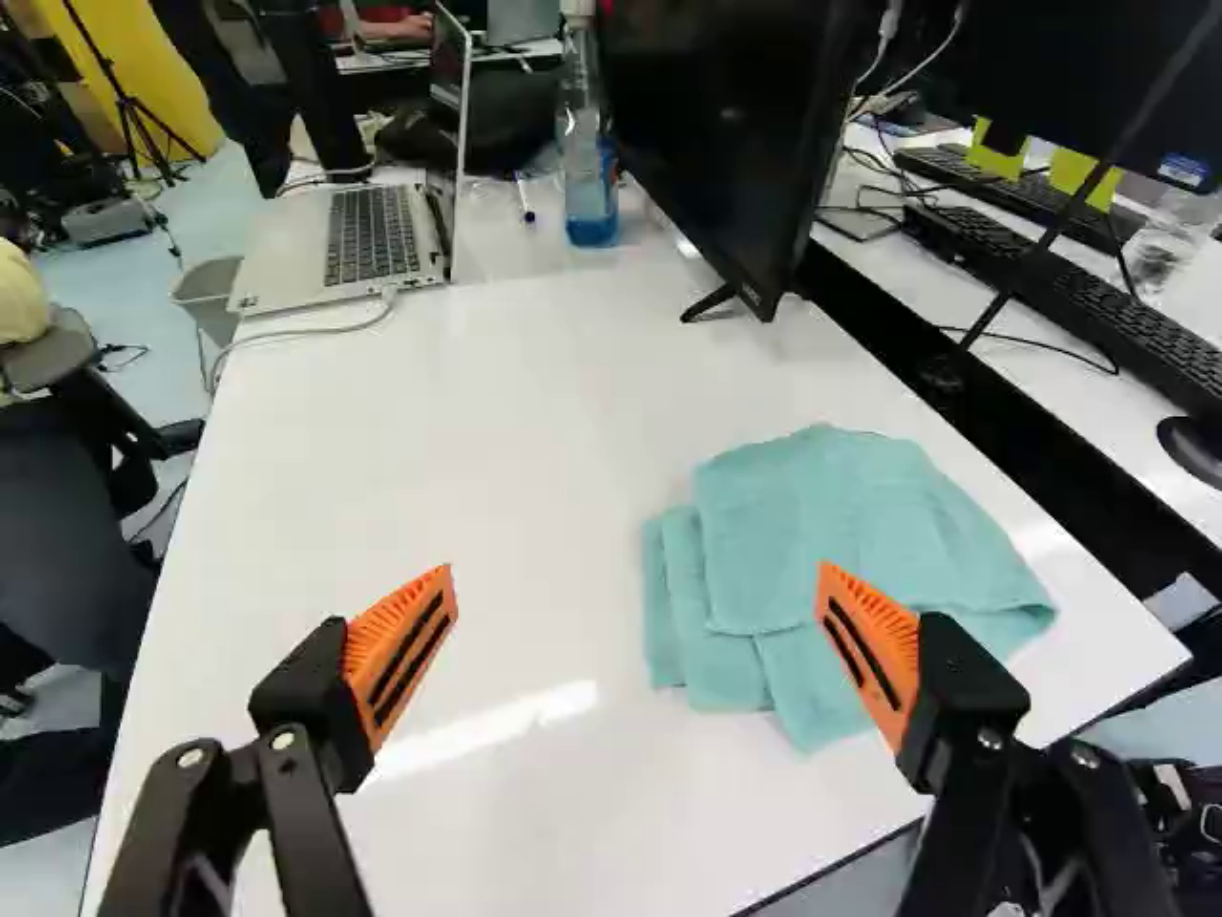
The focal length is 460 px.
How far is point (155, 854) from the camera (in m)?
0.081
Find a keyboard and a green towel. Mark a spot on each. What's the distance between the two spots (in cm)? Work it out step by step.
Keyboard: pixel (371, 239), depth ≈ 56.7 cm
Green towel: pixel (860, 501), depth ≈ 27.9 cm
Gap across the image ≈ 55.8 cm
Depth gap = 56.7 − 27.9 = 28.8 cm
Total distance = √(gap across the image² + depth gap²) = √(55.8² + 28.8²) = 62.8 cm
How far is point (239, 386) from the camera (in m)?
0.411
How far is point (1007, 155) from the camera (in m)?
0.491
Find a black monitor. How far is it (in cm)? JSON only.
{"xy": [728, 90], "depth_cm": 37.5}
